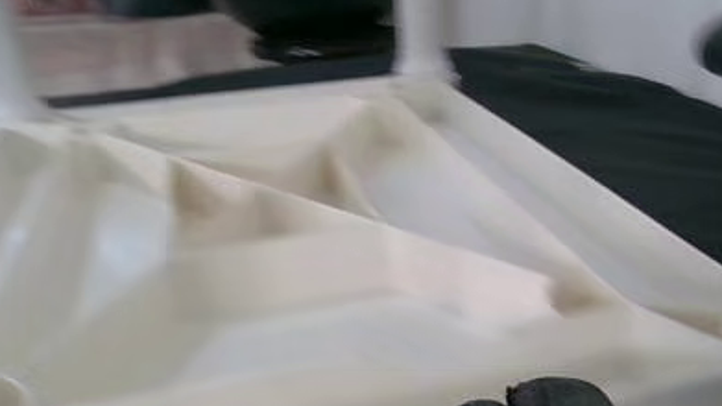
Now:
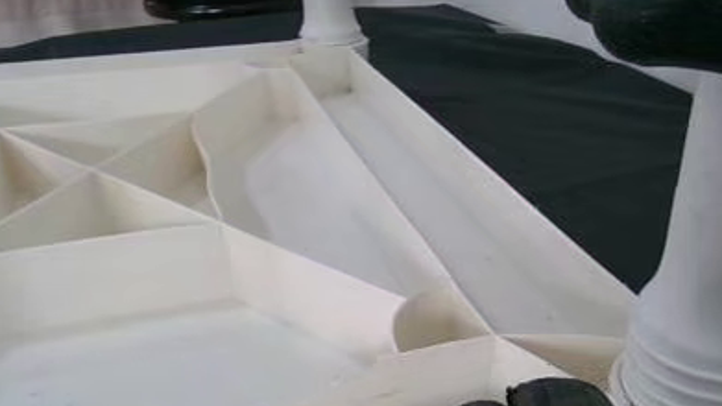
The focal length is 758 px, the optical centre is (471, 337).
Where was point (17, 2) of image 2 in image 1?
[136, 47]
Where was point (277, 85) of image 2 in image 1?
[385, 115]
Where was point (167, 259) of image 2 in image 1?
[331, 259]
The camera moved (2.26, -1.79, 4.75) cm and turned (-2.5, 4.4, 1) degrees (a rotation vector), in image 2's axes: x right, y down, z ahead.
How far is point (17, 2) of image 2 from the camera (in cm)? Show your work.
Same point in image 1: (136, 47)
Lens distortion: small
Without the rotation = (136, 47) rotated by (2.5, -4.4, -1) degrees = (51, 3)
Parallax in x = 51 − 17 = 34 px
Pixels from centre = 51 − 471 = -420 px
Depth = (focal length × move right − pixels from centre × move ahead) ÷ parallax = (758 × 2.26 − (-420) × 4.75) ÷ 34 = (1713.08 − (-1995)) ÷ 34 = 3708.08 ÷ 34 = 109.1 cm
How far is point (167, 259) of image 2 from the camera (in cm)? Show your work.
Same point in image 1: (331, 259)
Lens distortion: small
Without the rotation = (331, 259) rotated by (2.5, -4.4, -1) degrees = (267, 227)
Parallax in x = 267 − 167 = 100 px
Pixels from centre = 267 − 471 = -204 px
Depth = (focal length × move right − pixels from centre × move ahead) ÷ parallax = (758 × 2.26 − (-204) × 4.75) ÷ 100 = (1713.08 − (-969)) ÷ 100 = 2682.08 ÷ 100 = 26.8 cm
